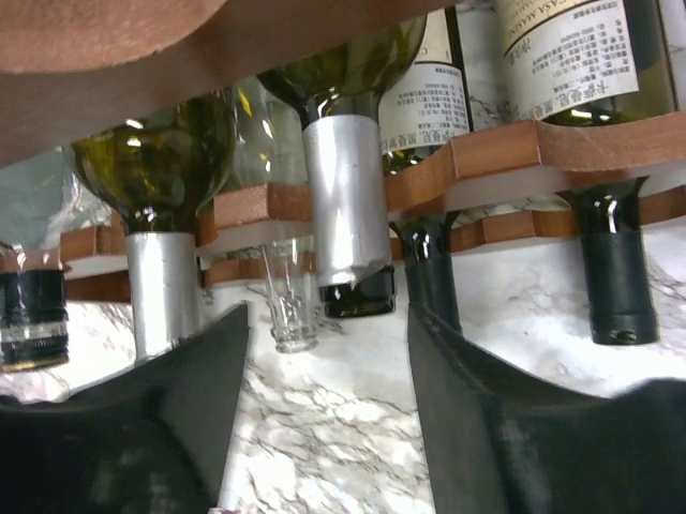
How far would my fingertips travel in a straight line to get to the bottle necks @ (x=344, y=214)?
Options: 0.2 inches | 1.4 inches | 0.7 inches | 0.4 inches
1.4 inches
